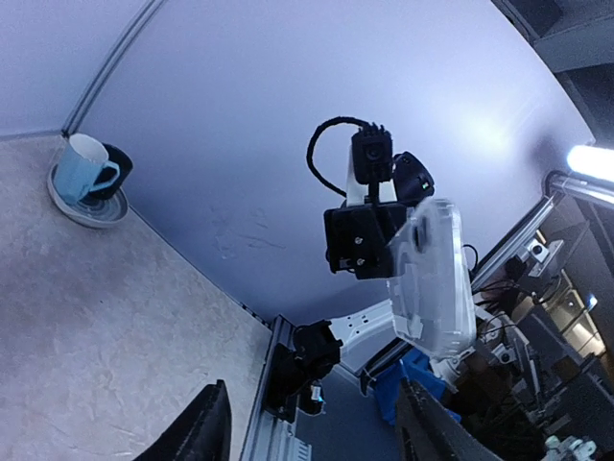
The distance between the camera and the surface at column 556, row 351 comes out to 2.746 m.
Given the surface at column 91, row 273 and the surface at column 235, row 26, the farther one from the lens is the surface at column 235, row 26.
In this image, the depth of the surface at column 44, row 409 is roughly 0.256 m.
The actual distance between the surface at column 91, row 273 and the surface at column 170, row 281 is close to 0.171 m.
